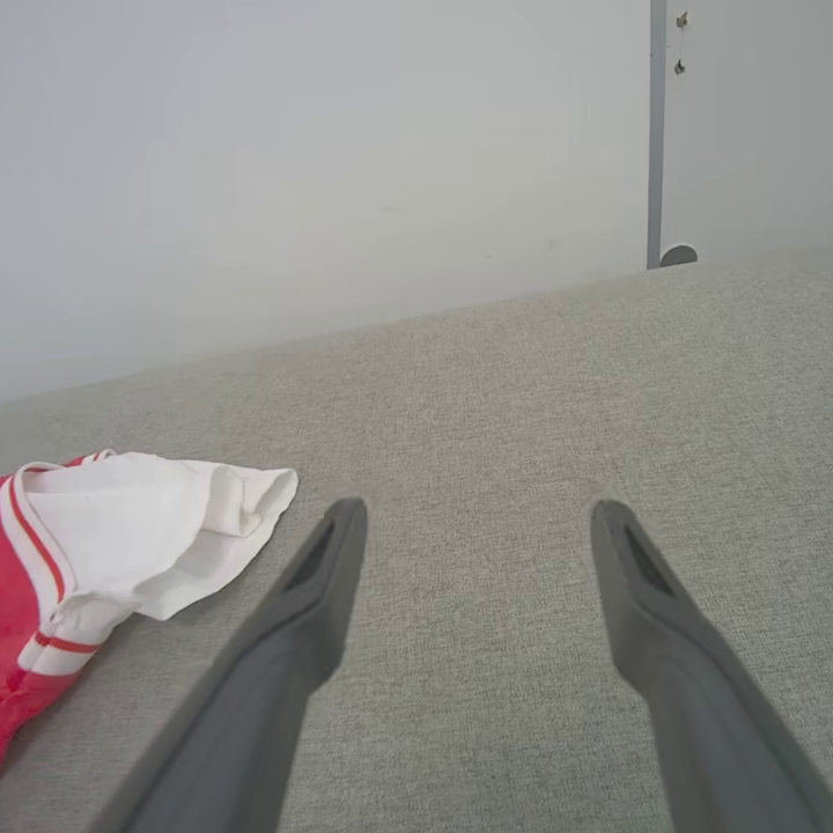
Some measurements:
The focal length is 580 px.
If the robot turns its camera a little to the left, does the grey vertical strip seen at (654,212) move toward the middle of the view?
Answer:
no
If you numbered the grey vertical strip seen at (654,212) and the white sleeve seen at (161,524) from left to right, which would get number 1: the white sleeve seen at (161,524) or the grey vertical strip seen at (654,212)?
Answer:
the white sleeve
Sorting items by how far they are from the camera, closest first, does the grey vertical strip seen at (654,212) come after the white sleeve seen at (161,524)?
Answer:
yes
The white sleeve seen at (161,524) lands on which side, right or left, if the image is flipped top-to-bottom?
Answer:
left
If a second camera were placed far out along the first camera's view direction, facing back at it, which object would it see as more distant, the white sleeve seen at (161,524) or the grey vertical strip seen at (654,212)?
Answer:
the white sleeve
